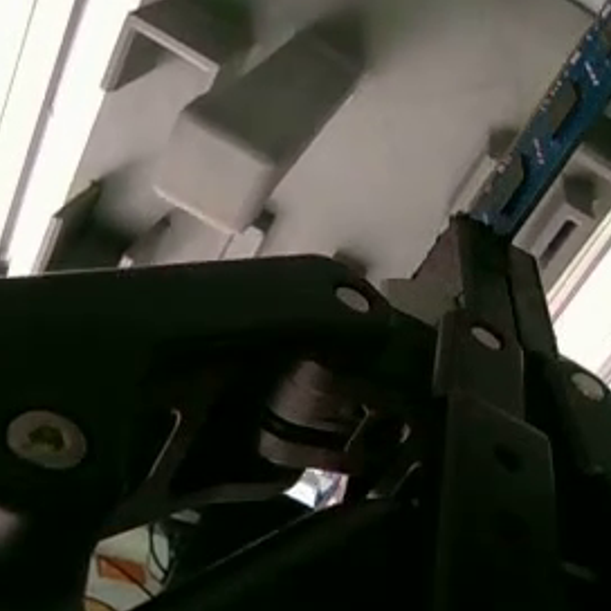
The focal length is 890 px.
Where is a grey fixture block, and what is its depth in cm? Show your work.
Position in the image: (245, 131)
Endpoints: (216, 85), (303, 150)
Size in the image = √((303 − 216)² + (150 − 85)²) = 109 px
True size ≈ 3.1 cm
Distance from the camera = focal length × true size ÷ size in the image = 890 × 3.1 ÷ 109 = 25.3 cm
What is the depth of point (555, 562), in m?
0.085
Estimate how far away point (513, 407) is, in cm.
11.2
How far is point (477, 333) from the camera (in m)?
0.125
